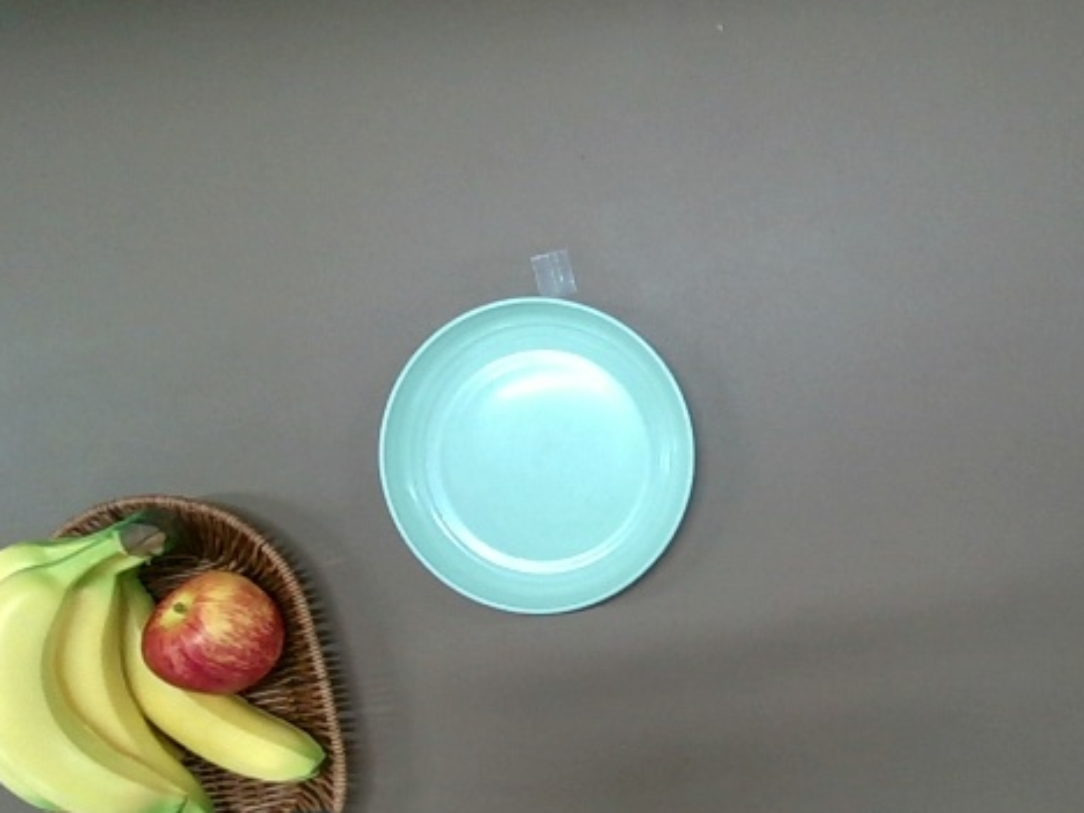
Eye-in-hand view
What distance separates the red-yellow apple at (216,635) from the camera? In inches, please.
approx. 20.7 inches
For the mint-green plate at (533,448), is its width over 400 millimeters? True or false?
false
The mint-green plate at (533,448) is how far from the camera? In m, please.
approx. 0.580 meters
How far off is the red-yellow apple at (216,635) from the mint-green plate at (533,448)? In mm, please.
approx. 219 millimeters
